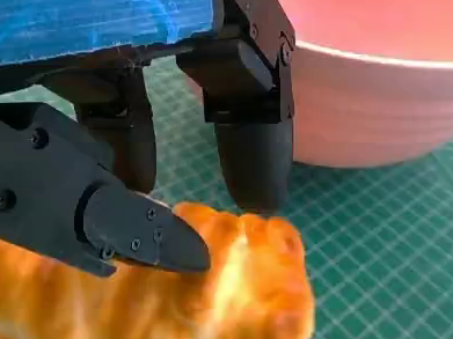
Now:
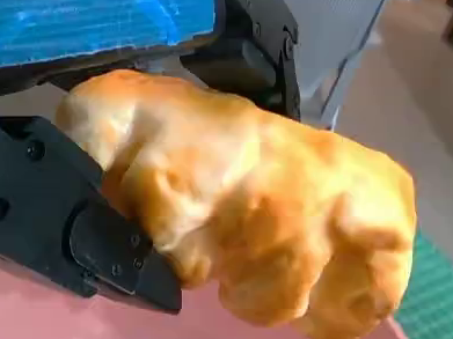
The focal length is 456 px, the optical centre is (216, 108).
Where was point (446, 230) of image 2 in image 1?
hidden
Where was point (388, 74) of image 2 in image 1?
out of view
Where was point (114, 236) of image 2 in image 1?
on the gripper
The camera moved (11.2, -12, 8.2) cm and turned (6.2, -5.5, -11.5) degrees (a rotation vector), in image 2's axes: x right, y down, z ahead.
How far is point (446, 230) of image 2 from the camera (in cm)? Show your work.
Same point in image 1: hidden, so can't triangulate
Depth by eye ≈ 148.4 cm
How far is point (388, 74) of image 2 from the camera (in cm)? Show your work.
Same point in image 1: out of view, so can't triangulate
Depth by eye ≈ 244.2 cm
